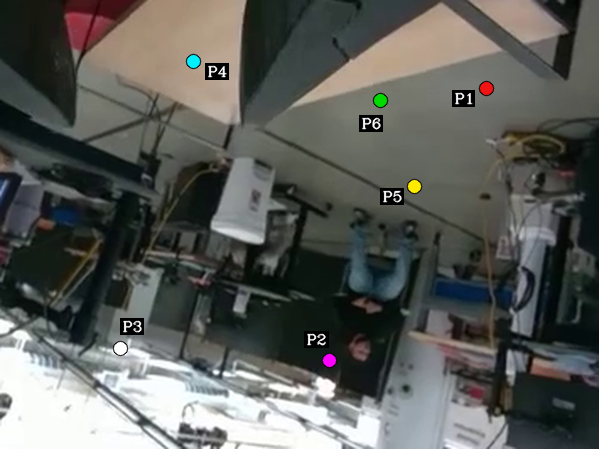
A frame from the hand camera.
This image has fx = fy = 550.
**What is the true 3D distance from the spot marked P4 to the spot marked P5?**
3.66 meters

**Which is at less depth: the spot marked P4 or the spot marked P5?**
the spot marked P4

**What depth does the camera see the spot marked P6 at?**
2.78 meters

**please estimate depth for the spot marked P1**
2.48 meters

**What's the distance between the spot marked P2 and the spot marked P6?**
2.96 meters

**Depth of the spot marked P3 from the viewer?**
4.86 meters

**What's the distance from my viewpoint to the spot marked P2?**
5.10 meters

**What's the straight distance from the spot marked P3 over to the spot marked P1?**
3.81 meters

